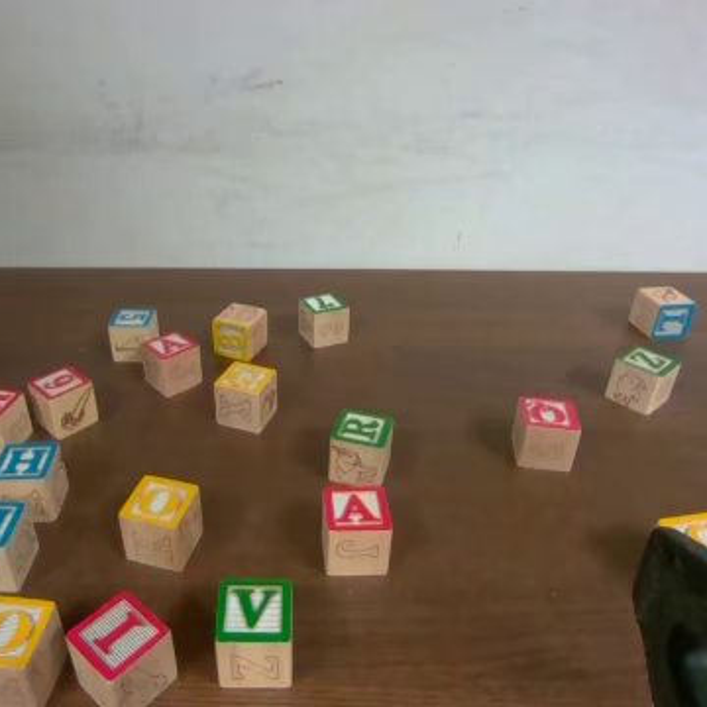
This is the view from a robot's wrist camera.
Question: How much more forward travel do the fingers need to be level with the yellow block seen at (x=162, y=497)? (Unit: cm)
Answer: 17.8 cm in the pointing direction.

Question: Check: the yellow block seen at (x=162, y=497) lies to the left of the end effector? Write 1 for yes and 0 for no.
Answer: 1

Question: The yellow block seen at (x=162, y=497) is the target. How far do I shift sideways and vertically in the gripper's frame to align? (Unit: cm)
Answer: Shift 5.9 cm left and 12.7 cm down.

